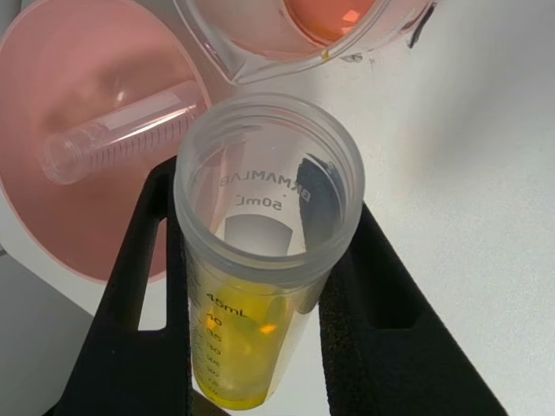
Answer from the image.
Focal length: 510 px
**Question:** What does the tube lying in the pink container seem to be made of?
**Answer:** Clear plastic

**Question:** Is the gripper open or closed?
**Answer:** Closed around a tube

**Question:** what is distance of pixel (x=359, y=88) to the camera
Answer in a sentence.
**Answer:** Pixel (x=359, y=88) sits about 26.5 cm away.

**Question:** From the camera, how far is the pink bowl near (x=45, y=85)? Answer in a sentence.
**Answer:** It's about 27.9 cm away.

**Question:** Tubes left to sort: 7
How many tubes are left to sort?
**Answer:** There are 7 tubes left to sort.

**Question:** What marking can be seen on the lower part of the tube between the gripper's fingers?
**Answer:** It has a printed measuring scale with a label reading 45mL.

